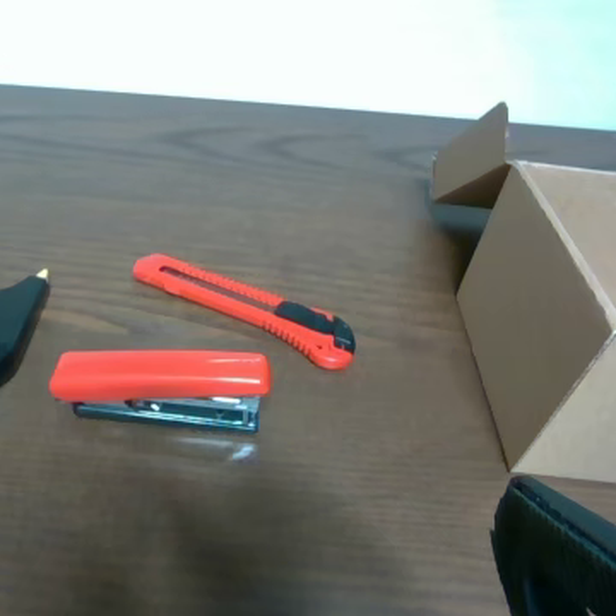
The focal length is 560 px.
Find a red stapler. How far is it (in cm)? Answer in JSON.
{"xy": [182, 387], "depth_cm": 25.5}
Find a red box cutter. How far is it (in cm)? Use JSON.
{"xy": [310, 327], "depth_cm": 31.9}
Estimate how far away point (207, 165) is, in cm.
47.7
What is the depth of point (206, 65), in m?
0.567
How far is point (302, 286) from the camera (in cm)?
36.6
